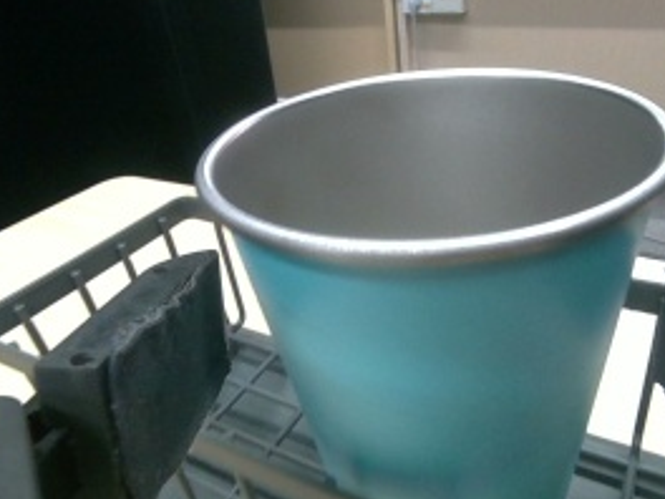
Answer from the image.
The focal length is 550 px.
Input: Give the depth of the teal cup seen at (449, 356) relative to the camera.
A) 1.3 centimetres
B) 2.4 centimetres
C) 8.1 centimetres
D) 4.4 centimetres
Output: C
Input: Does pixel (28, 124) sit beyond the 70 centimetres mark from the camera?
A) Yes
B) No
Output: A
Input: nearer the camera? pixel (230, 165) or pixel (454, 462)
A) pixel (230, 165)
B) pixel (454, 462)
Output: B
